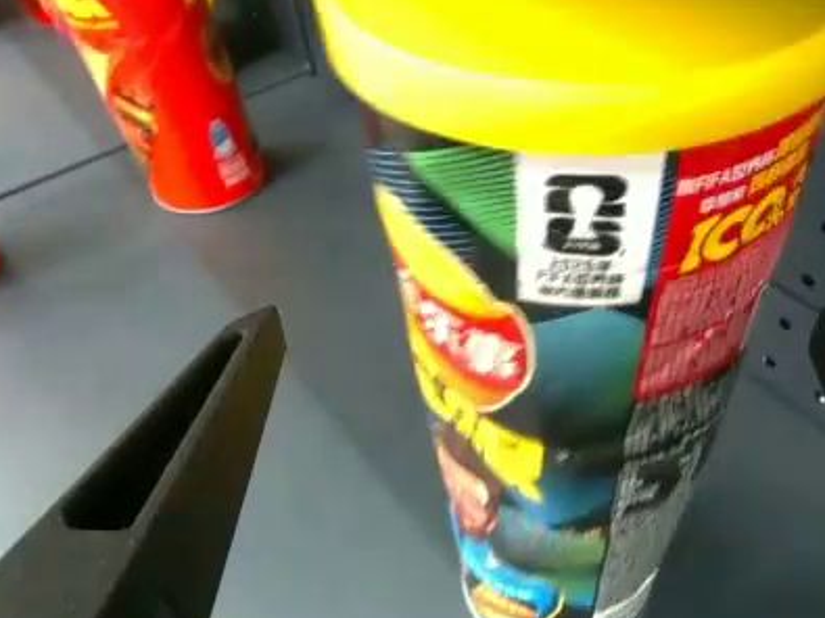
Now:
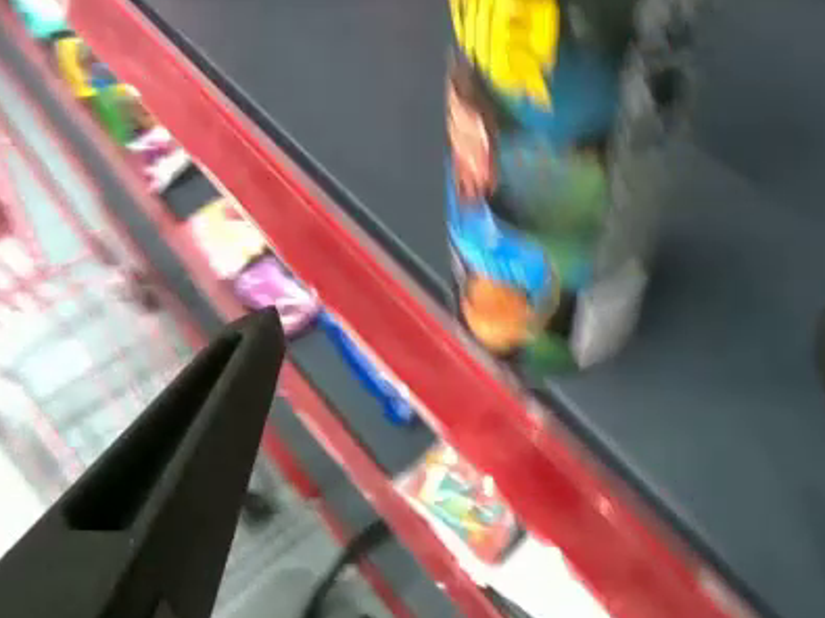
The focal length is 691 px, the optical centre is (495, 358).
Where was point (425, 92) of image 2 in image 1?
hidden
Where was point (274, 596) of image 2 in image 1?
out of view
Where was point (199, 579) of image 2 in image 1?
on the gripper
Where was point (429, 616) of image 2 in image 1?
out of view
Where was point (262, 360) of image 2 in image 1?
on the gripper
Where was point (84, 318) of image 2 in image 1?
hidden
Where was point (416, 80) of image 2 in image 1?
hidden
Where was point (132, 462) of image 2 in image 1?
on the gripper
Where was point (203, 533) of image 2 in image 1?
on the gripper
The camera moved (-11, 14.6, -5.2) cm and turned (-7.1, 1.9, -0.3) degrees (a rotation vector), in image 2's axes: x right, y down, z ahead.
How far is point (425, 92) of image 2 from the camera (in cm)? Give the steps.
In image 1: hidden, so can't triangulate
Depth ≈ 32.8 cm
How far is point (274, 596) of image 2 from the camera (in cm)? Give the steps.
In image 1: out of view, so can't triangulate
Depth ≈ 109.2 cm
